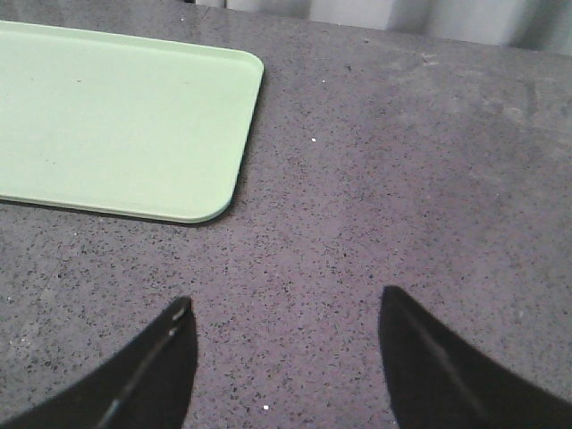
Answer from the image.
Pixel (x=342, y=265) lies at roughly 34.8 cm from the camera.
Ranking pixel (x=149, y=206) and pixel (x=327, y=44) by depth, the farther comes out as pixel (x=327, y=44).
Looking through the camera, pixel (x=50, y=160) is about 39.6 cm away.
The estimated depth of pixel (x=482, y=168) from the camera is 43.9 cm.
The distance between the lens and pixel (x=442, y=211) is 39.5 cm.
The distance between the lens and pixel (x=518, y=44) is 62.0 cm.
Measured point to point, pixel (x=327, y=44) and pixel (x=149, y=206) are 34.5 cm apart.
